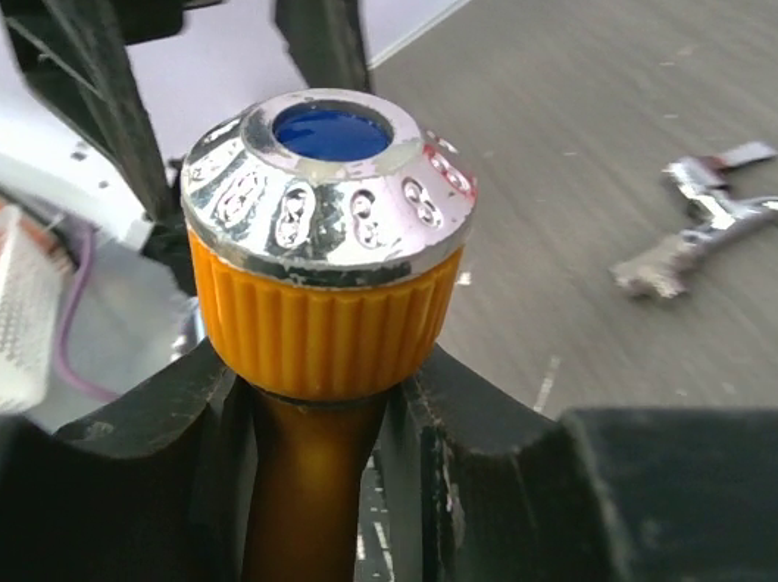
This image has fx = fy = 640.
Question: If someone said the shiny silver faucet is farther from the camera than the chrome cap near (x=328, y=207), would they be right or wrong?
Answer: Right.

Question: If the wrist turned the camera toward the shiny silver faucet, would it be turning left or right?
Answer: Right.

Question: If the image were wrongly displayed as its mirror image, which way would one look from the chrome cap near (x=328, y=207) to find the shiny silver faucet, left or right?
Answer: Left.

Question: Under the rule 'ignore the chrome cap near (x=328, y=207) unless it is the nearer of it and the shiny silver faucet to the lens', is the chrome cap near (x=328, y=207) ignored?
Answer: No.

